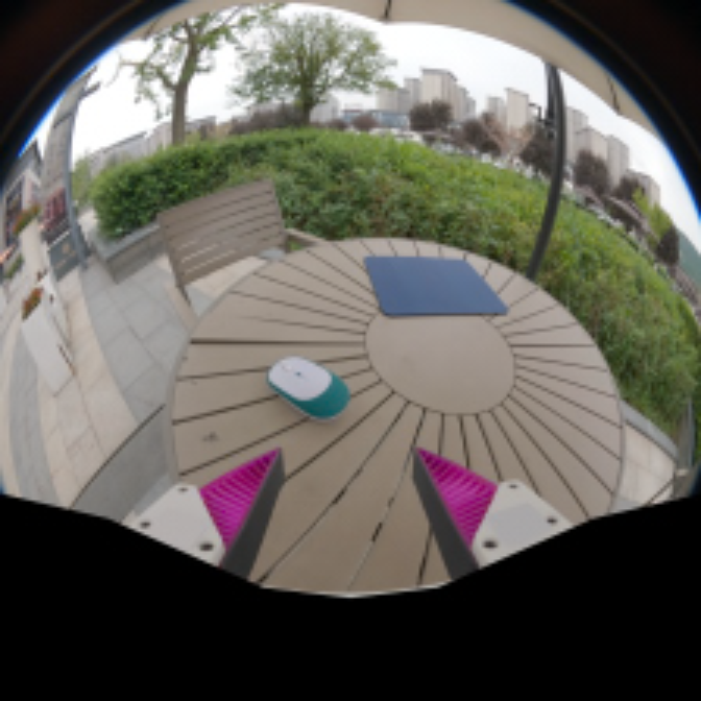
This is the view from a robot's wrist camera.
Q1. Guess how far the mouse at column 311, row 389 is from the lens.
A1. 28.9 cm

Q2. Find the true width of the mouse at column 311, row 389.
A2. 5.3 cm

